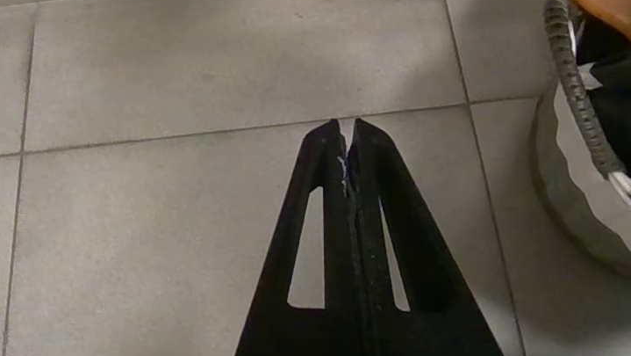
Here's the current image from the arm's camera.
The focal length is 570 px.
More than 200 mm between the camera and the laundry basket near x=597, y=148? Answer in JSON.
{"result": true}
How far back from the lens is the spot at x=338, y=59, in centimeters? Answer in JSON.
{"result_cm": 76.0}
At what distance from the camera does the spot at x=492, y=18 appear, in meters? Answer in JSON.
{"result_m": 0.773}
